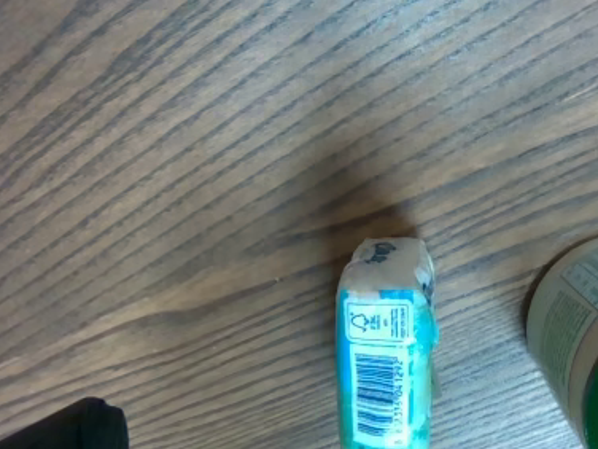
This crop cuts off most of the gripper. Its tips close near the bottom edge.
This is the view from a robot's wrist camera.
How far is the teal pouch laterally from where the fingertips are?

right: 0.7 centimeters

The barcode seen at column 377, row 363 sideways from the fingers: how far?

right: 0.4 centimeters

What forward advance puts the fingertips level with the barcode seen at column 377, row 363?
[A] 1.5 centimeters [B] 4.3 centimeters [C] 7.4 centimeters [D] 2.5 centimeters

[B]

How far away does the teal pouch sit from the point where this was shot?
[A] 137.7 centimeters [B] 13.9 centimeters [C] 29.9 centimeters [D] 64.1 centimeters

[B]

